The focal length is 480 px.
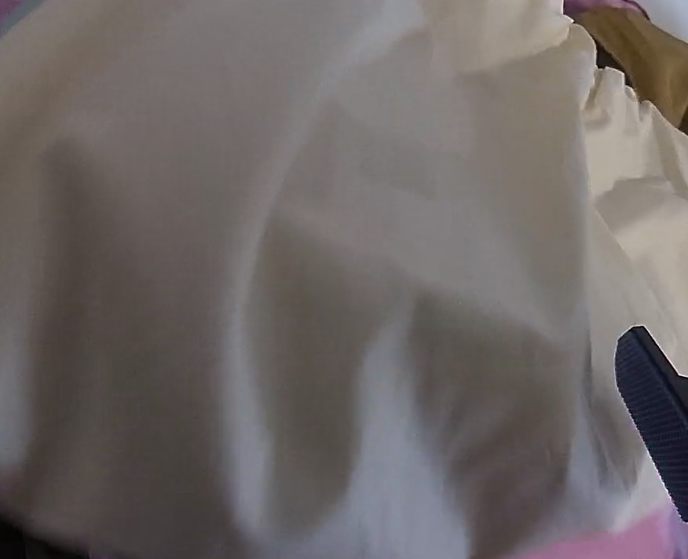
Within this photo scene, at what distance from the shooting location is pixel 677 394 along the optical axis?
7.4 cm

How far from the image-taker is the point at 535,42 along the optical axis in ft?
0.49

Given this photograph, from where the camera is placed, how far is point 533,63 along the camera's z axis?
0.475 feet

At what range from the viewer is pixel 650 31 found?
304mm

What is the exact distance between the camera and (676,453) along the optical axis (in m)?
0.07

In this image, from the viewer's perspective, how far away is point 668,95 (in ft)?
1.02

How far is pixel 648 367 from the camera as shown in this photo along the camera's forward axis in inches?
3.37

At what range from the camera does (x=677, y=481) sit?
6.8cm
